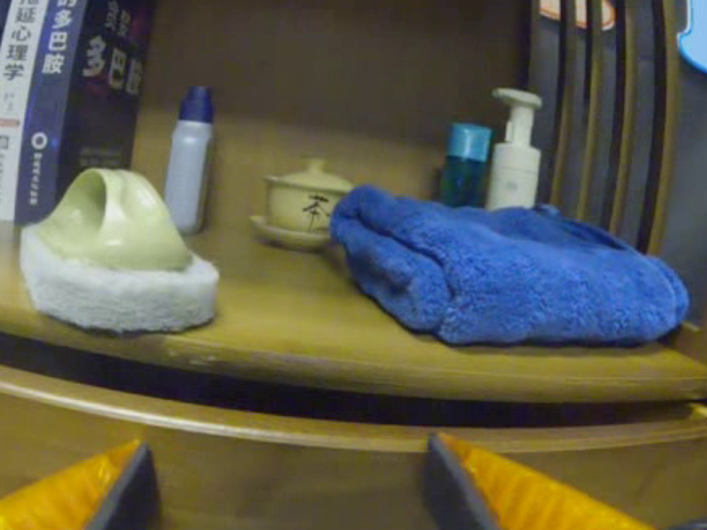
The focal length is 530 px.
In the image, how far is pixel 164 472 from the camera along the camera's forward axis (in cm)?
13.4

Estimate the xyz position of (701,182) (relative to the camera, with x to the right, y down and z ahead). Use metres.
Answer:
(0.558, -0.141, 0.705)

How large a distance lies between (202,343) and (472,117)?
0.46 metres

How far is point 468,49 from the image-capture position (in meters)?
0.53

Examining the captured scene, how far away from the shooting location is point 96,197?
220mm

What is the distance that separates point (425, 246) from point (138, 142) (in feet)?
1.26

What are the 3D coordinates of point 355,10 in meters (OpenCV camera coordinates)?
(0.009, -0.307, 0.505)

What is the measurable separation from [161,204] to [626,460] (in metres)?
0.21

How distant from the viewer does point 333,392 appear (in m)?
0.19

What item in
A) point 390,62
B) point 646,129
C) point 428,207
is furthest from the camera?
point 390,62

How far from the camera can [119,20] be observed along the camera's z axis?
0.39 meters

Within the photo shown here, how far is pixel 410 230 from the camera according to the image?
263 millimetres

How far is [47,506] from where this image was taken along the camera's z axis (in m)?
0.10

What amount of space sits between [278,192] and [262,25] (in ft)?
0.76

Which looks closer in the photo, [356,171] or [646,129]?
[646,129]

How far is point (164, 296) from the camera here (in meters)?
0.19

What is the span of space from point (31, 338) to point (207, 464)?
0.10 metres

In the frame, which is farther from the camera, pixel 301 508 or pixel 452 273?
pixel 452 273

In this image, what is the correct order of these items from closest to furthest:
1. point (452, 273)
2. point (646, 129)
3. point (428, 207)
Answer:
1. point (452, 273)
2. point (428, 207)
3. point (646, 129)

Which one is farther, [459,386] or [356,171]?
[356,171]

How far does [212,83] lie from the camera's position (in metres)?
0.50

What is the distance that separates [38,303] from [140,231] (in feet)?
0.17

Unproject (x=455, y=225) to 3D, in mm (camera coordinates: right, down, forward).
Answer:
(49, -21, 248)
